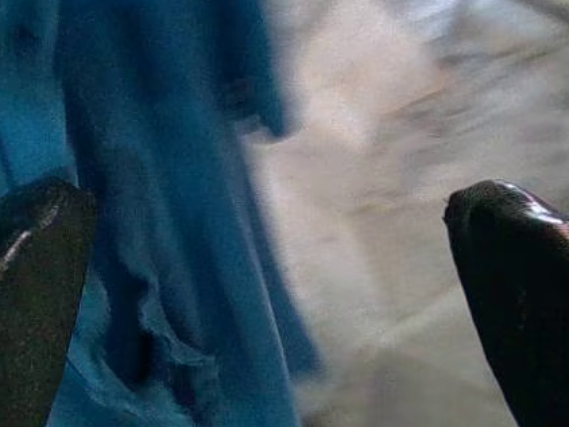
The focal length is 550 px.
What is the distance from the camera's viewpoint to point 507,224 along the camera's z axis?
0.274 feet

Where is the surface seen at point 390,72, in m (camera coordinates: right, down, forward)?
(0.189, -0.253, 0.971)

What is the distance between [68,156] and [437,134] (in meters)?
0.875

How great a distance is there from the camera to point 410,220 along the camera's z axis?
33.72 inches

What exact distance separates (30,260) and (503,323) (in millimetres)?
69

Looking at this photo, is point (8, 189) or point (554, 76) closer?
point (8, 189)

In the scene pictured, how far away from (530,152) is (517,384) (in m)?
0.927

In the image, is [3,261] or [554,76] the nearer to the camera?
[3,261]

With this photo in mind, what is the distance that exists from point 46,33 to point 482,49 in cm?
104.6

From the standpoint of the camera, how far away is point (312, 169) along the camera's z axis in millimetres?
877

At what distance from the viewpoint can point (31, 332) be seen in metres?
0.073

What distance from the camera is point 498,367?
84mm

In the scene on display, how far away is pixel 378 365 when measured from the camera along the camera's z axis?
782 millimetres

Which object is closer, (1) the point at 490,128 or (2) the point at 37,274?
(2) the point at 37,274

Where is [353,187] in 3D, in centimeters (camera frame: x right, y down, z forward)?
(11.0, -4.1, 87.0)

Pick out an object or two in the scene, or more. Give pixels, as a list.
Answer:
- hanging cloth [132, 143]

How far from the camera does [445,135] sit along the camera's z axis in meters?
0.920

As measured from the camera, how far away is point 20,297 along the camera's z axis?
70 millimetres
